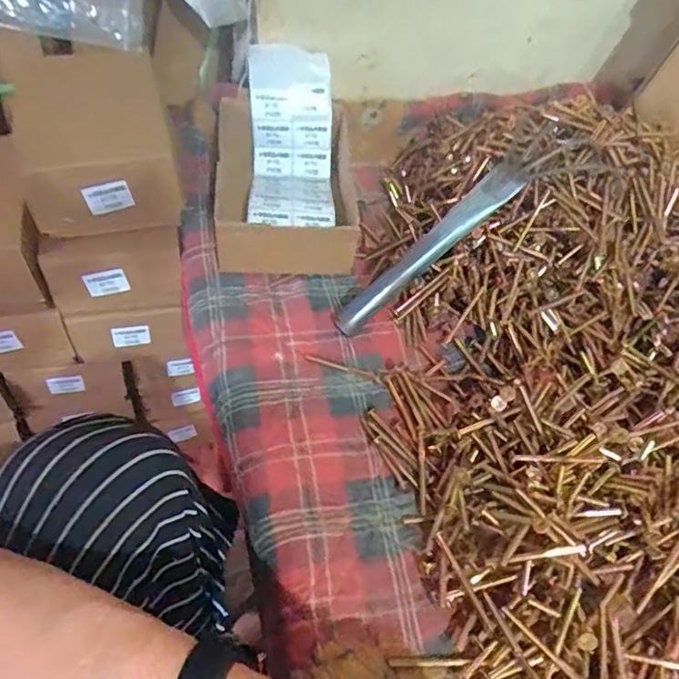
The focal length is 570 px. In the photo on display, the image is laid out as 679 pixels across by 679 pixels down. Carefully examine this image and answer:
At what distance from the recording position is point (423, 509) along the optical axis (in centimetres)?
43.3

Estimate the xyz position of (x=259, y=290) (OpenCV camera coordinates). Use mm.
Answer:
(-78, -48, 556)

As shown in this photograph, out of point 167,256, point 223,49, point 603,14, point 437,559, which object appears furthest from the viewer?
point 603,14

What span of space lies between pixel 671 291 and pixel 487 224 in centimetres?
19.9

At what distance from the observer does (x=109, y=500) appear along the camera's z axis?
342 mm

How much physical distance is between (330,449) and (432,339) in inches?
6.45

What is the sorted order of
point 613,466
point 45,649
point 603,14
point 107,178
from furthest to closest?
point 603,14 > point 107,178 > point 613,466 > point 45,649

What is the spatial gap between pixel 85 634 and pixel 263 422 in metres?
0.210

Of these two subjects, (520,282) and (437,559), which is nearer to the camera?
(437,559)

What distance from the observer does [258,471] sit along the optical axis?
441 mm

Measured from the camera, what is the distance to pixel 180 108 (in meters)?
0.657

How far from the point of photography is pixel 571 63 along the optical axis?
77.4 cm

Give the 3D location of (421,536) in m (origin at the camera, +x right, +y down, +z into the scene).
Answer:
(0.061, 0.146, 0.420)

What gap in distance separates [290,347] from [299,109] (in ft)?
0.917

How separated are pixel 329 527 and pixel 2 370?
44.2cm

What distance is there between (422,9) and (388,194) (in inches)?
8.59

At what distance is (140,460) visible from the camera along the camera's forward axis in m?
0.356

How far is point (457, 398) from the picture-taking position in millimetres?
492

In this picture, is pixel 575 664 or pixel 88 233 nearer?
pixel 575 664

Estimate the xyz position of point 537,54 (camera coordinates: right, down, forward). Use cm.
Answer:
(26.1, -37.4, 74.8)

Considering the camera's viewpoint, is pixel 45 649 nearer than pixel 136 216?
Yes

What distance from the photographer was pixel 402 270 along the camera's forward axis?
1.756 feet

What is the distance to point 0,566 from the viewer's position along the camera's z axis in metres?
0.287
